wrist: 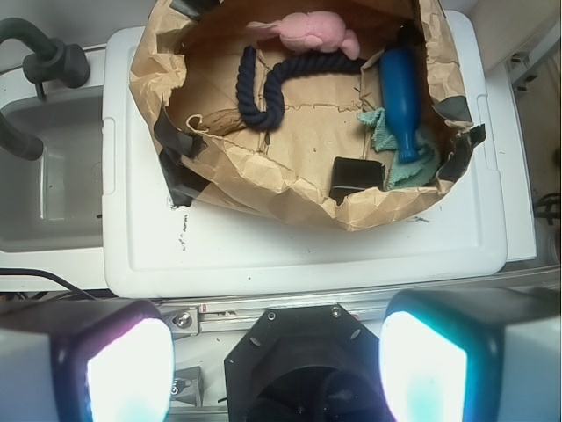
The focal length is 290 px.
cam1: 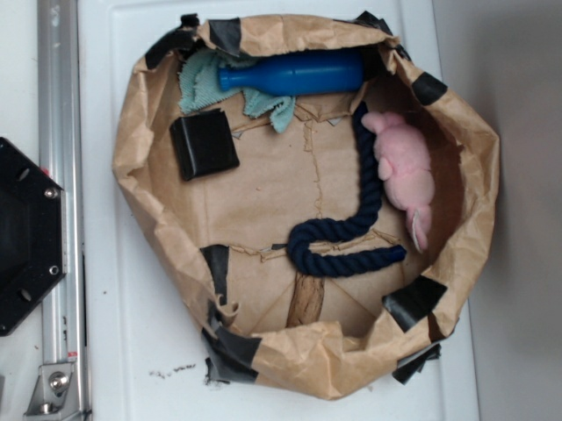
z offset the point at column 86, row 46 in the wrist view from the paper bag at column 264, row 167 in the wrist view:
0.135 meters
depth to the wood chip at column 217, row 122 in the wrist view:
0.282 meters
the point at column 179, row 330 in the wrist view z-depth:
0.283 meters
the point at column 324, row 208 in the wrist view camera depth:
0.184 meters
